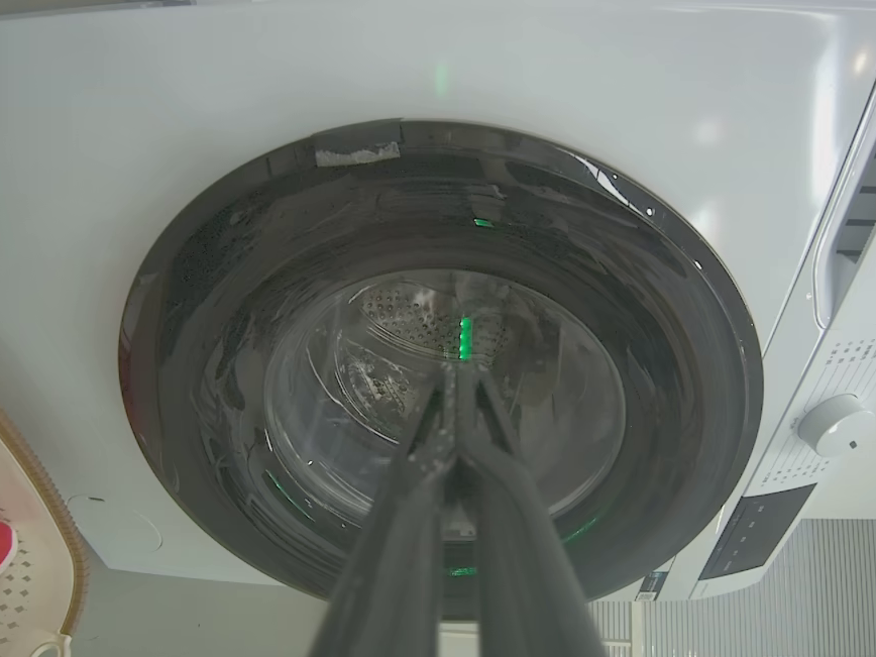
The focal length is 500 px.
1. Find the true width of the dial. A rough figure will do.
6cm
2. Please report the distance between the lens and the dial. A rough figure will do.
44cm from the camera.
